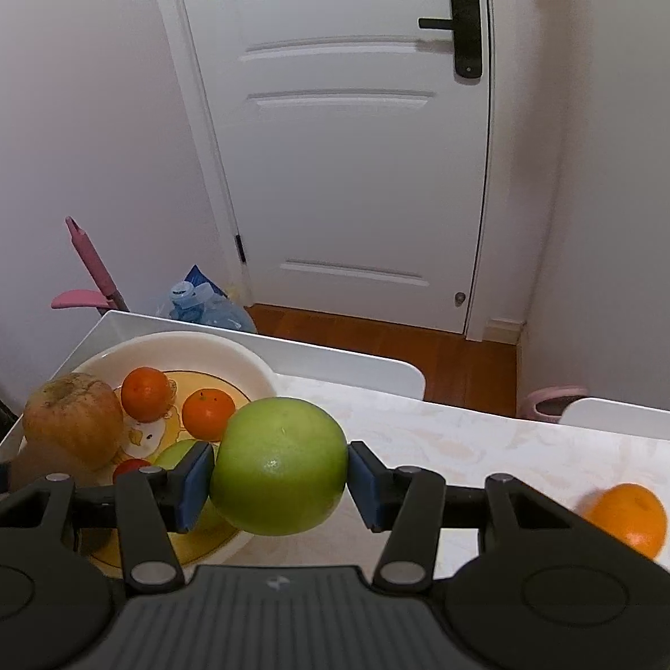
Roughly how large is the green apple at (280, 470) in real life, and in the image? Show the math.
Physical size ~ 4.4 cm
Edge pixels: (263, 535), (300, 400)
Size in the image = sqrt((300 - 263)**2 + (535 - 400)**2) = 140 px
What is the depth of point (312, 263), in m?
1.361
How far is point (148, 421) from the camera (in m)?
0.304
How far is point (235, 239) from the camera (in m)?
1.394
